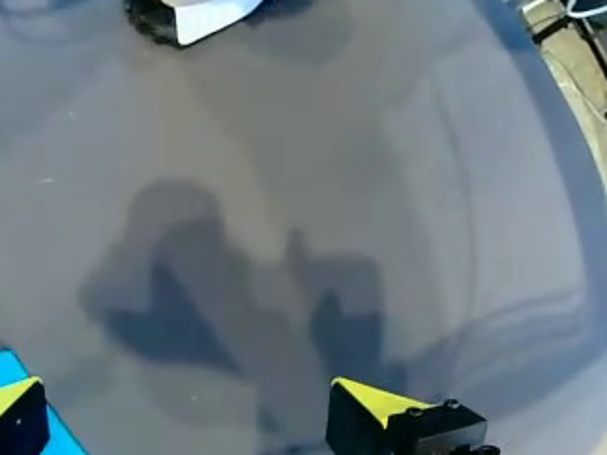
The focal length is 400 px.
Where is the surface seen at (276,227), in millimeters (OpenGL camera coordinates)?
(-20, 0, -294)

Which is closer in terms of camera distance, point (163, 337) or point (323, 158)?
point (163, 337)

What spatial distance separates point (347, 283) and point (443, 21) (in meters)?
0.29

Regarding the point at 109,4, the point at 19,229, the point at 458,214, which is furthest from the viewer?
the point at 458,214

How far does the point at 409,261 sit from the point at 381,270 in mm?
28

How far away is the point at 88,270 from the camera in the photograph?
0.832 ft

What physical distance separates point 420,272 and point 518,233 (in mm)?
132

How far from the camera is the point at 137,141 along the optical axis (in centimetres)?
27.0

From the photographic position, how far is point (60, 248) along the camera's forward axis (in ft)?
0.81

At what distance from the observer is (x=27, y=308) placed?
0.779 feet

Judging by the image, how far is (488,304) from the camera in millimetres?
347

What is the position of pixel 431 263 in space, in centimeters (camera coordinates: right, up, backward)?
(11.3, -2.9, -33.0)

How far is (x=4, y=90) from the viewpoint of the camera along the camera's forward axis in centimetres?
24.1

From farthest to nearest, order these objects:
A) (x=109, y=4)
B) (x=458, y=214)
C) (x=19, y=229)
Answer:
(x=458, y=214) → (x=109, y=4) → (x=19, y=229)

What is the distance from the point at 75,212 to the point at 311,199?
0.584ft

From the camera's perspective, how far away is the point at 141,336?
0.857ft

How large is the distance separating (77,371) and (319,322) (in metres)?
0.19

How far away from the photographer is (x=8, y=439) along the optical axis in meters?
0.07

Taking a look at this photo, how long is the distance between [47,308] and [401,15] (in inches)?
16.09

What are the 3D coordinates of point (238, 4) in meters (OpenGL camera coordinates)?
(-0.041, 0.179, -0.281)

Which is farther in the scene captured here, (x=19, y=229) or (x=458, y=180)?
(x=458, y=180)

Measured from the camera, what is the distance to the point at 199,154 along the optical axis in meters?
0.28

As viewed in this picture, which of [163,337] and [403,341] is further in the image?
[403,341]
